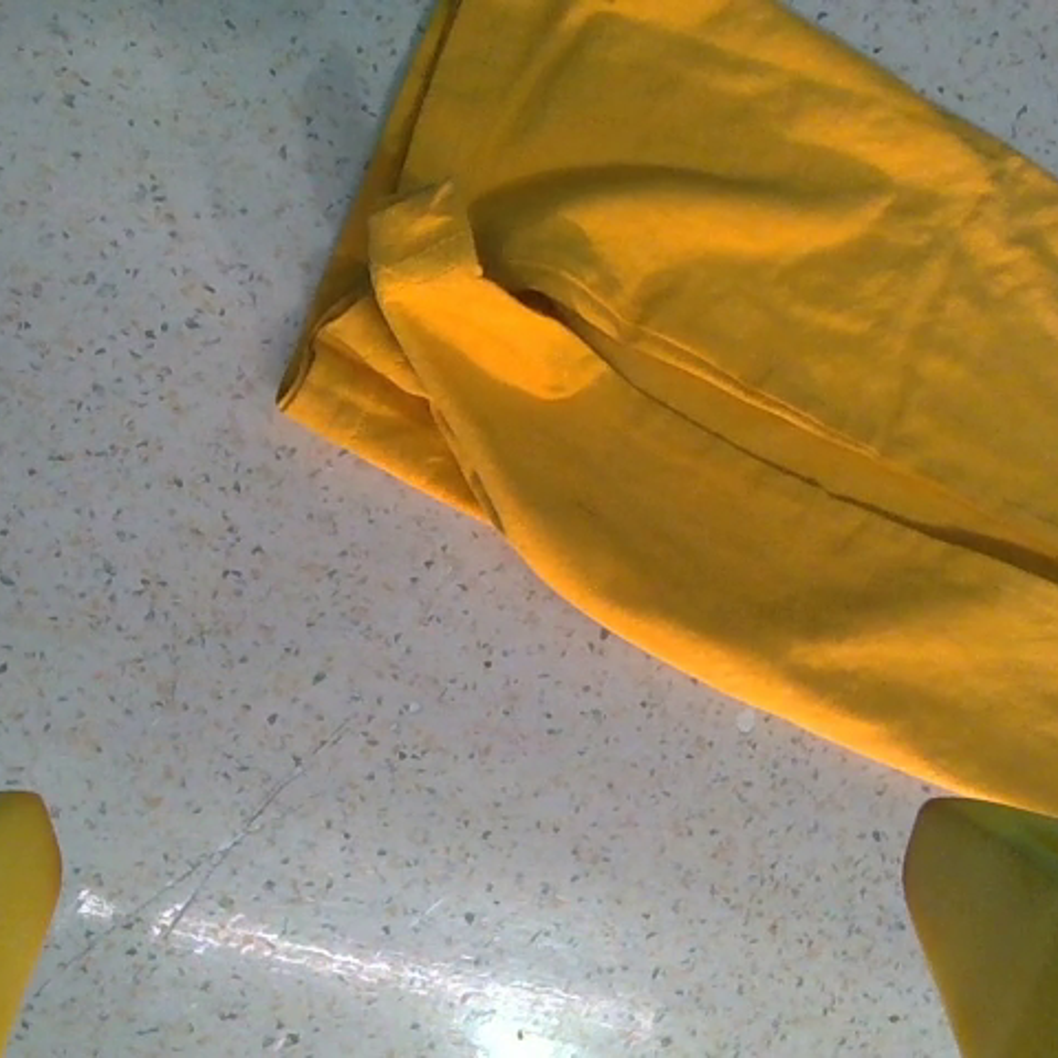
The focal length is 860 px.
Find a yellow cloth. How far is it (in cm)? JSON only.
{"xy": [801, 380], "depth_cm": 29.2}
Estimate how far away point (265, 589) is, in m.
0.26
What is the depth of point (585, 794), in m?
0.29
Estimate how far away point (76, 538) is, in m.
0.25
